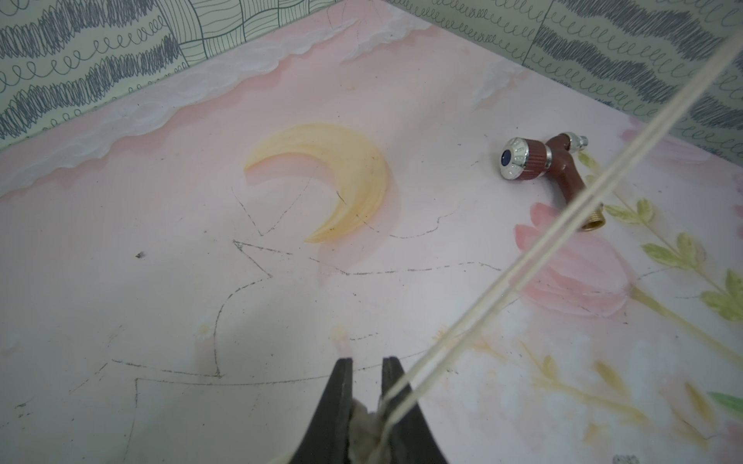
Q1. Distance and direction, both horizontal and vertical, from the gripper's aim to the brown hose nozzle near <550, 161>?
A1. Correction is 18.2 cm right and 2.5 cm up.

Q2. If the hand keeps moving straight where it points, how far until the fingertips are level with the brown hose nozzle near <550, 161>?
A2. The brown hose nozzle near <550, 161>: 19.4 cm.

